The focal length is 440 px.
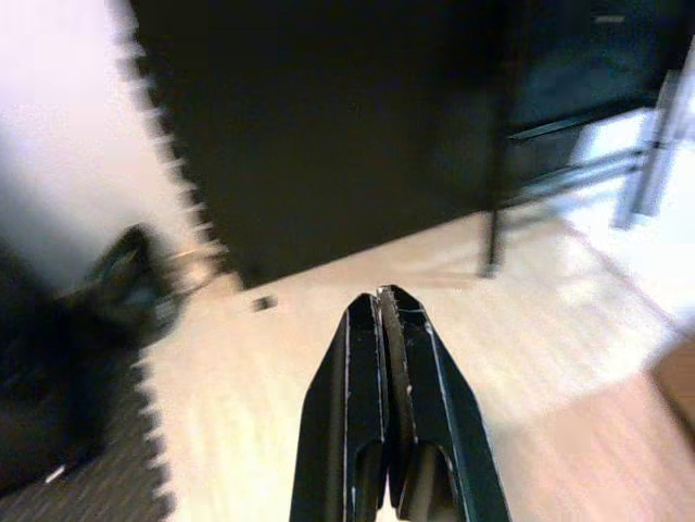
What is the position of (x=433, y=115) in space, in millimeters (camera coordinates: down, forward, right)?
(-268, 820, 157)

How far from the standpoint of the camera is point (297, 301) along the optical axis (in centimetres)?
98.5

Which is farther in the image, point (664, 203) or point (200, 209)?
point (664, 203)

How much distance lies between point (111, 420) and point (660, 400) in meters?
1.04

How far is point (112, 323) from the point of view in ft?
3.05

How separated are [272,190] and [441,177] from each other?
34.8cm

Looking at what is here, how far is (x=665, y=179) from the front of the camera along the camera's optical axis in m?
1.08

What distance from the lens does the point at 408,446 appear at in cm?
6.6

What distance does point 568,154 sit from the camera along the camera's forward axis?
3.408 ft

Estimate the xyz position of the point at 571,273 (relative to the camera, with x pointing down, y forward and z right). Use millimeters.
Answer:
(29, 950, 481)

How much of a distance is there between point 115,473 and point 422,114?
87.4cm

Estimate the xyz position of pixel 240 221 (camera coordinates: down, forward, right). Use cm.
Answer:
(-7.5, 85.2, -20.9)

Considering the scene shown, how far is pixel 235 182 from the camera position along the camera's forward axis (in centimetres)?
80.5

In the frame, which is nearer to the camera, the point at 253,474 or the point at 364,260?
the point at 253,474

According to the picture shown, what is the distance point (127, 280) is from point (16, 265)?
188 mm

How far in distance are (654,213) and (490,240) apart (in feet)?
1.49

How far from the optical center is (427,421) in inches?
2.62

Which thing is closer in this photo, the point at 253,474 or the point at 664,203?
the point at 253,474

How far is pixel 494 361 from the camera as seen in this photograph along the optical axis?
2.795 feet

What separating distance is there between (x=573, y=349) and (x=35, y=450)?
1026 mm

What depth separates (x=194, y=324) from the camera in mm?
996
